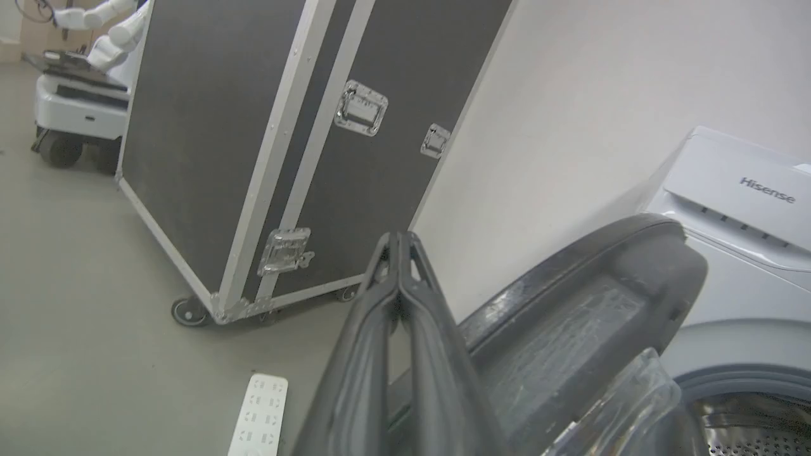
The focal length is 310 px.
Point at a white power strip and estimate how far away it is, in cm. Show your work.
Pixel: (256, 418)
Opposite edges: (239, 413), (282, 420)
Apparent span = sqrt((282 - 239)**2 + (420 - 413)**2) = 44 px
Actual span ~ 10.4 cm
Depth = focal length * actual span / apparent span = 310 * 10.4 / 44 = 73.3 cm
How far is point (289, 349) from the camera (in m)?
1.00
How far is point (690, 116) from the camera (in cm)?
79.6
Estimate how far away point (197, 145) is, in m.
0.83
